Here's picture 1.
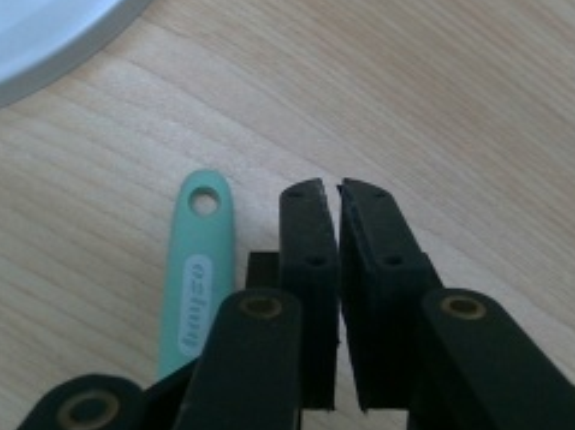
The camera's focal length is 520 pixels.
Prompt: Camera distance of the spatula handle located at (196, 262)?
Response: Its depth is about 0.134 meters.

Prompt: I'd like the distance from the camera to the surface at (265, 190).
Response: Estimated at 0.146 meters.

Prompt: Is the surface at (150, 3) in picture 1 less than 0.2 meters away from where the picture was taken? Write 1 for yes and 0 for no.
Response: 1

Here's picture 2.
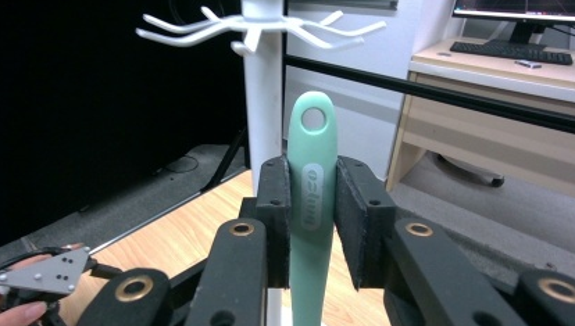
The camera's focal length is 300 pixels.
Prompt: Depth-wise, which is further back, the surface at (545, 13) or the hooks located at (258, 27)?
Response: The surface at (545, 13) is further away.

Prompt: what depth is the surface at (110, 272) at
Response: 0.446 meters, roughly.

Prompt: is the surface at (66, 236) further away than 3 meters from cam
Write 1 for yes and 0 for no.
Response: 0

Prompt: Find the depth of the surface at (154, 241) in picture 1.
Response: It's roughly 0.141 meters from the lens.

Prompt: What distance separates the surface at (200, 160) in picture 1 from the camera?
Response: Approximately 0.145 meters.

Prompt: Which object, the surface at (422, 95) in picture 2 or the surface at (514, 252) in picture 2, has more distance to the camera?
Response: Probably the surface at (514, 252) in picture 2.

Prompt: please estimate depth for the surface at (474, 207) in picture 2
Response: Approximately 1.626 meters.

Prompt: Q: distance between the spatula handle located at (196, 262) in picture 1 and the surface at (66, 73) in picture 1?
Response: About 0.065 meters, straight-line.

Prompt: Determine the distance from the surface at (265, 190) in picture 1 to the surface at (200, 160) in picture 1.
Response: Just about 0.020 meters.

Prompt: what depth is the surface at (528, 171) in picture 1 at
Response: Around 0.154 meters.

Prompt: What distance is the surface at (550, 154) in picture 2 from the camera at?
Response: I'd say 1.159 meters.

